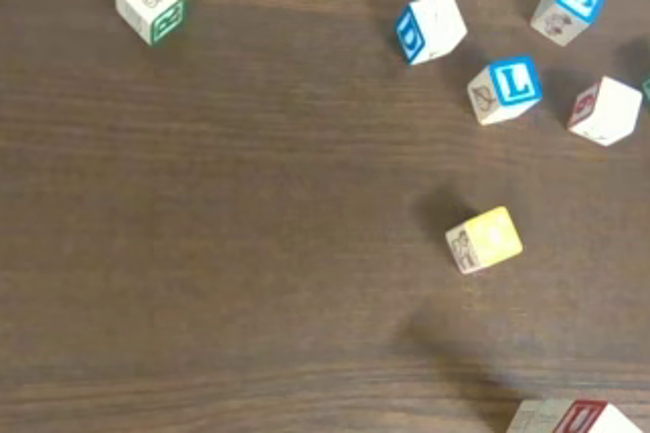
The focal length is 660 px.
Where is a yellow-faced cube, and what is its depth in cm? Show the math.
Position in the image: (482, 239)
Endpoints: (452, 254), (514, 228)
Size in the image = √((514 − 452)² + (254 − 228)²) = 67 px
Actual size ≈ 4.1 cm
Depth = focal length × actual size / size in the image = 660 × 4.1 / 67 = 40.4 cm
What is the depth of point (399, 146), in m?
0.437
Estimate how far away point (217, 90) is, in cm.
41.9
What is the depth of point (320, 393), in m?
0.404
